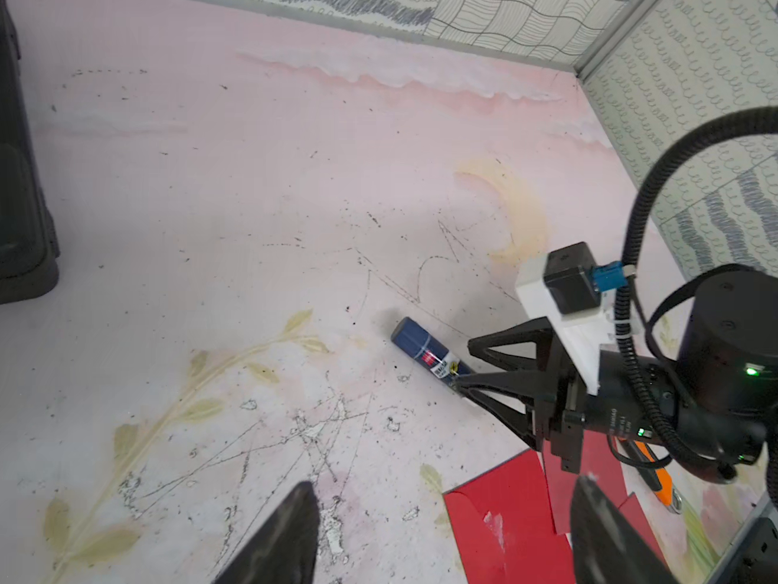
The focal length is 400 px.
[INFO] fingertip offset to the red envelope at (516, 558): right 6.2 cm; down 26.5 cm; forward 13.8 cm
